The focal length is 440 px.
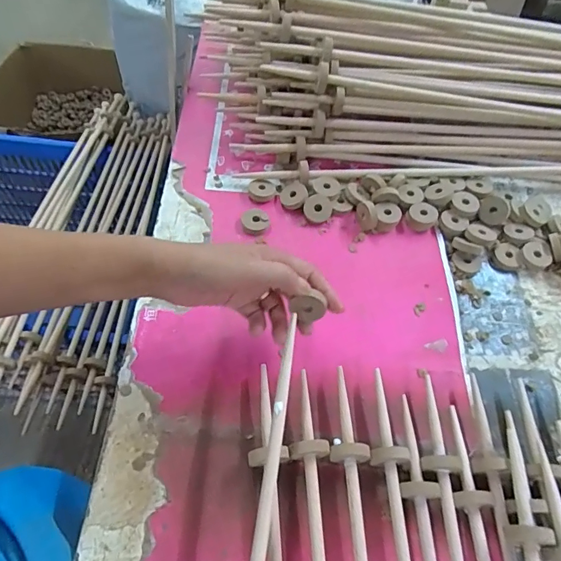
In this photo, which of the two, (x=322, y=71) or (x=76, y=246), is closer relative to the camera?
(x=76, y=246)

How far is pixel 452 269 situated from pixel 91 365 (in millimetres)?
540

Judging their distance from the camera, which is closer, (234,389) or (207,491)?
(207,491)

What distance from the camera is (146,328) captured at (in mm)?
456

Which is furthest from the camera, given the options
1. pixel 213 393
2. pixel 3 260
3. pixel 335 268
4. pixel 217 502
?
pixel 335 268

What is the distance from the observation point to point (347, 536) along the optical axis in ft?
1.202

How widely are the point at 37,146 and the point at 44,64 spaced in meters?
0.480

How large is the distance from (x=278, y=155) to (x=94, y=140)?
532mm

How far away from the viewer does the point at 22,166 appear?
1004 mm

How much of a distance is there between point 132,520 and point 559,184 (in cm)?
65.3

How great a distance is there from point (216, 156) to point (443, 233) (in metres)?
0.316

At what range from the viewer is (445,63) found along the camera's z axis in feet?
1.892

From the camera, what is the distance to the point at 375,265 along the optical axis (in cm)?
52.0

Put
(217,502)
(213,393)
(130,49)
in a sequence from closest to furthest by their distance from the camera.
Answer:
(217,502) → (213,393) → (130,49)

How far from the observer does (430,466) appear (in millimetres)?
378

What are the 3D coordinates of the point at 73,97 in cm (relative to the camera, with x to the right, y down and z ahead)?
(-63.8, -56.4, 135.2)

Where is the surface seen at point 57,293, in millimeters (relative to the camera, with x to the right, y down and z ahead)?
(-179, 10, 351)

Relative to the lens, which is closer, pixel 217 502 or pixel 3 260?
pixel 3 260

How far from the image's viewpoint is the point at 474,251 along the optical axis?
52.1 cm

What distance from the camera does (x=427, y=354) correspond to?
463 mm

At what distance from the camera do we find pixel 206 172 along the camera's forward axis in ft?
1.903

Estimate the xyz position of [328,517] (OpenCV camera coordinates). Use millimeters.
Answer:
(41, 204, 376)

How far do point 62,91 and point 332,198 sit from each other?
1.197m
